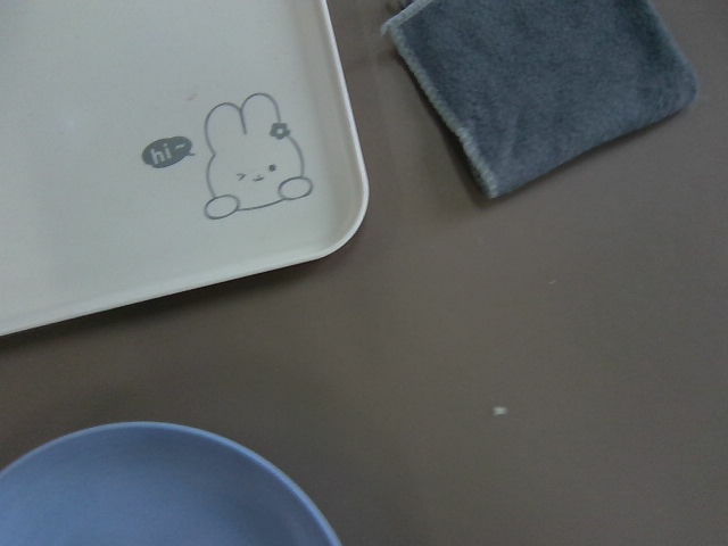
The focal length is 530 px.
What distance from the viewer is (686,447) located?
264mm

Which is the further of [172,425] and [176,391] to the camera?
[176,391]

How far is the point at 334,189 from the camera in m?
0.280

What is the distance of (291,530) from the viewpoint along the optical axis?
25.3 cm

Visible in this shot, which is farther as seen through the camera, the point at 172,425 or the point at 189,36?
the point at 189,36

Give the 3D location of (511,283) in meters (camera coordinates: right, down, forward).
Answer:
(0.076, 0.007, 0.275)

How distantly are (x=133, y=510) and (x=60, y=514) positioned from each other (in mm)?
36

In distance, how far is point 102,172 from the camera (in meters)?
0.287

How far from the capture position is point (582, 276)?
0.273 meters

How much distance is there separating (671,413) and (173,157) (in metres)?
0.292

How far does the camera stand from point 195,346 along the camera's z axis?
279mm

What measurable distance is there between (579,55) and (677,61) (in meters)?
0.049

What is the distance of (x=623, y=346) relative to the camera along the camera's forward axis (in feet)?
0.884

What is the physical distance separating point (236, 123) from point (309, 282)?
0.314ft

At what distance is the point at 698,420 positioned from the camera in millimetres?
264

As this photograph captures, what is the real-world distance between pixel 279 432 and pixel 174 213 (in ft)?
0.424

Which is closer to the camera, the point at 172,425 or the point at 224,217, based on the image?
the point at 172,425

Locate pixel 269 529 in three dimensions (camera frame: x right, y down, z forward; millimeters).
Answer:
(-47, 127, 258)

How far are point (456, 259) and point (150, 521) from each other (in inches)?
8.12

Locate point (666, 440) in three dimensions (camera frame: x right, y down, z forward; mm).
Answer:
(151, 85, 264)

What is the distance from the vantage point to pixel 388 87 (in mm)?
286
